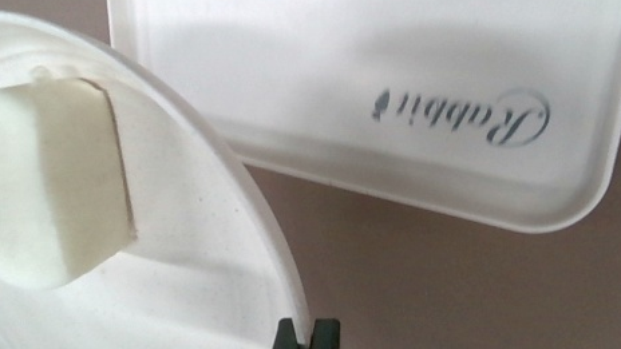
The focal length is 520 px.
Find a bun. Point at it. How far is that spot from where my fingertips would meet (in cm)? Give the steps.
Where the fingertips would meet: at (309, 347), depth ≈ 16.4 cm
Bun: at (39, 186), depth ≈ 14.4 cm
Forward = object depth - fingertip depth = 14.4 - 16.4 = -2.0 cm
Right of the fingertips ≈ -7.4 cm
Down from the fingertips ≈ -5.2 cm
Distance = √(forward² + right² + down²) = √((-2.0)² + (-7.4)² + (-5.2)²) = 9.3 cm
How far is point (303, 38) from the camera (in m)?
0.28
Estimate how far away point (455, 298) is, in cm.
28.0
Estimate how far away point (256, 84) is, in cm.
30.4
